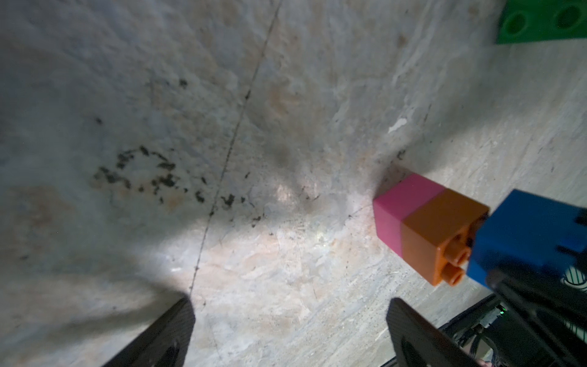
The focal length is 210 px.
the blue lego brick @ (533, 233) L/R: right
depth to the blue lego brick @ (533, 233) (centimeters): 8
